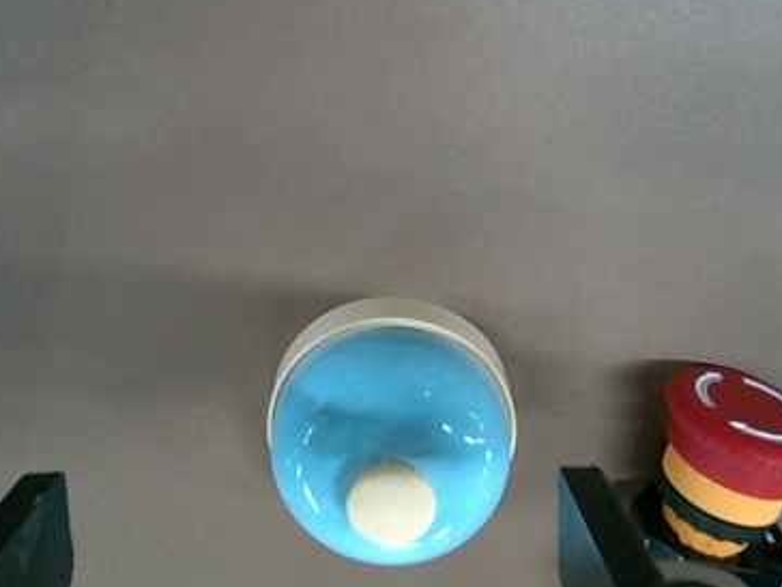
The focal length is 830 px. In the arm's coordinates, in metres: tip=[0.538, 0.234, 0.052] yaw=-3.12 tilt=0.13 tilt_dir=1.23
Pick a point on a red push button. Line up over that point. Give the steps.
Red push button: pixel (740, 446)
Spot straight below the gripper: (324, 416)
Gap right in the picture ≈ 0.093 m
Gap up in the picture ≈ -0.006 m
Picture right, in the arm's axes = (cos(yaw), sin(yaw)) = (cos(-3.12), sin(-3.12)) = (-1.000, -0.022)
Picture up, in the arm's axes = (-sin(yaw), cos(yaw)) = (0.022, -1.000)
Move = gap right · picture right + gap up · picture up = 0.093 · (-1.000, -0.022) + (-0.006) · (0.022, -1.000) = (-0.093, 0.004) m
Goal = tip + move = (0.538, 0.234) + (-0.093, 0.004) = (0.445, 0.238) m
Distance to move = √((-0.093)² + 0.004²) = 0.093 m
Lined up before the move (within 0.02 m)? 0.093 ≥ 0.02, so no
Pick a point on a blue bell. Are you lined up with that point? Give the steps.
Blue bell: pixel (394, 454)
Spot straight below the gripper: (324, 416)
Gap right in the picture ≈ 0.016 m
Gap up in the picture ≈ -0.007 m
Picture right, in the arm's axes = (cos(yaw), sin(yaw)) = (cos(-3.12), sin(-3.12)) = (-1.000, -0.022)
Picture up, in the arm's axes = (-sin(yaw), cos(yaw)) = (0.022, -1.000)
Move = gap right · picture right + gap up · picture up = 0.016 · (-1.000, -0.022) + (-0.007) · (0.022, -1.000) = (-0.016, 0.007) m
Goal = tip + move = (0.538, 0.234) + (-0.016, 0.007) = (0.522, 0.241) m
Distance to move = √((-0.016)² + 0.007²) = 0.017 m
Lined up (within 0.02 m)? 0.017 < 0.02, so yes
